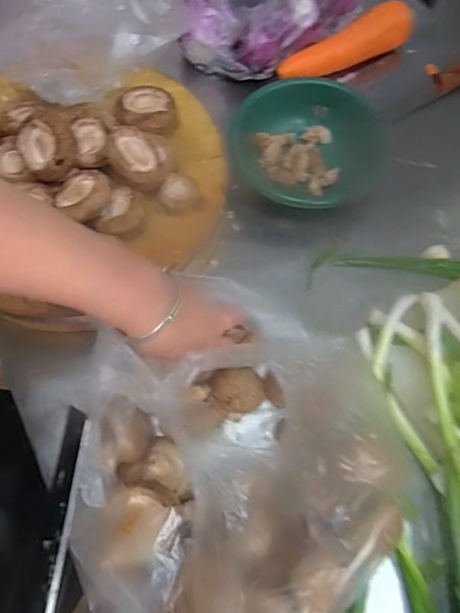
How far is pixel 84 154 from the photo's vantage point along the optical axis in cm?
48.6

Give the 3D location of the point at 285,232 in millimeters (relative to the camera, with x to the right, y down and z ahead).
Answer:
(74, -100, 599)

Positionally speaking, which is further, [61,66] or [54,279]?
[61,66]

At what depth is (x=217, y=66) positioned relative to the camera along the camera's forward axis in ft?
2.119

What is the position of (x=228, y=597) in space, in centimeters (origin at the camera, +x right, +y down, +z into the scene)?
(-0.2, 21.8, 35.7)

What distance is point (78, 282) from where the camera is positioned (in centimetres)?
29.8

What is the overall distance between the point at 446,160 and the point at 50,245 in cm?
72.2

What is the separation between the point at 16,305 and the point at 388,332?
40.4 cm

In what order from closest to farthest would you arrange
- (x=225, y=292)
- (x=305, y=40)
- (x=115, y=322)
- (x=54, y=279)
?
1. (x=54, y=279)
2. (x=115, y=322)
3. (x=225, y=292)
4. (x=305, y=40)

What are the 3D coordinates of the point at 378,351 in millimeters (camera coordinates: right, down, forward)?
(163, 49, 501)

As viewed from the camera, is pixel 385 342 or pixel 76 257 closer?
pixel 76 257

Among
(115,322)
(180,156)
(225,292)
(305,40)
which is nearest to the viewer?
(115,322)

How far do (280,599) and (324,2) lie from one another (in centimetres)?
73.3

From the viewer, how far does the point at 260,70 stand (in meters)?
0.630

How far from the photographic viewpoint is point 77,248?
11.62 inches

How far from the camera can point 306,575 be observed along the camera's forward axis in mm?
374

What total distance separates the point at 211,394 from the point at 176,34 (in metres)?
0.407

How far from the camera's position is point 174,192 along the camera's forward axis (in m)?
0.500

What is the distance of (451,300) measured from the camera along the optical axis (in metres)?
0.552

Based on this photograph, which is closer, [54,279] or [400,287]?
[54,279]

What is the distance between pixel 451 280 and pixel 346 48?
375 mm

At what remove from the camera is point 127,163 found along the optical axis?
46.8 centimetres

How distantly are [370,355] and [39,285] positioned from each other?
0.354m
